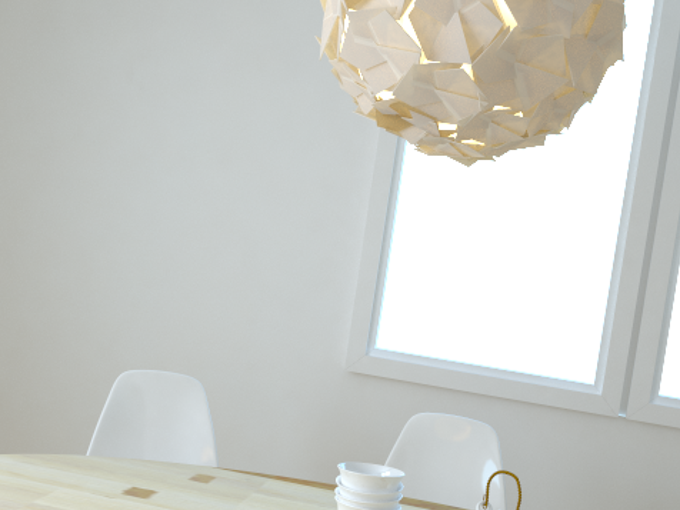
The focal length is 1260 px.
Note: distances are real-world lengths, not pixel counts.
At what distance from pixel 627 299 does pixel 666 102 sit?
2.15 feet

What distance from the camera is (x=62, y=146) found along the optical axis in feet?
15.2

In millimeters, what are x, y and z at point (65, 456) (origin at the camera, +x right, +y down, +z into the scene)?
(-702, 514, 3188)

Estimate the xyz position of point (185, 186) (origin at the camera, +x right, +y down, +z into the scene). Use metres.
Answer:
(-0.56, -0.25, 4.54)

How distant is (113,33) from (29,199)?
2.26 feet

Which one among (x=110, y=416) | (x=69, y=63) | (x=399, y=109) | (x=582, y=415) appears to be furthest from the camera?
(x=69, y=63)

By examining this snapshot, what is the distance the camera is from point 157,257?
4561 millimetres

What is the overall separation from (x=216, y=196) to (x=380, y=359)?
828mm

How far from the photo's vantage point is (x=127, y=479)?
10.0 feet

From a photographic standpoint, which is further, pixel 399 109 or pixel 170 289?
pixel 170 289

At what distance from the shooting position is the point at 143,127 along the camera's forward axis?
4566 mm

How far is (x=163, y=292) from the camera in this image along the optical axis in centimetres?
456

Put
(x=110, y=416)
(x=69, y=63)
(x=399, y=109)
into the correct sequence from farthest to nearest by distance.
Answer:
1. (x=69, y=63)
2. (x=110, y=416)
3. (x=399, y=109)

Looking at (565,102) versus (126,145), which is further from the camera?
(126,145)

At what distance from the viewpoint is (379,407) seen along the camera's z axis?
4.43 meters

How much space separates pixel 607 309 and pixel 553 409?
1.26 ft

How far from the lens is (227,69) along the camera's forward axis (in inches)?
177

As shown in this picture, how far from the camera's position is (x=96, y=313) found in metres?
4.60

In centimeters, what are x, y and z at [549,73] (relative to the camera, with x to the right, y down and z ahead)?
(39, -34, 242)

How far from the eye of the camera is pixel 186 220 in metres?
4.54

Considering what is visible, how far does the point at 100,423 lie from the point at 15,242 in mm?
1273

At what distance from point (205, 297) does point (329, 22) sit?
210cm

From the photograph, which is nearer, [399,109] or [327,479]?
[399,109]
